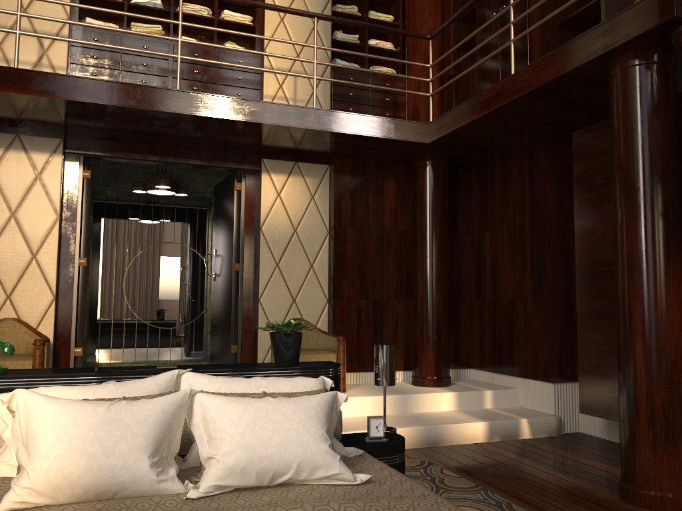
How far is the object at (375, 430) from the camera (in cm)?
246.7
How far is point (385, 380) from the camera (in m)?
2.576
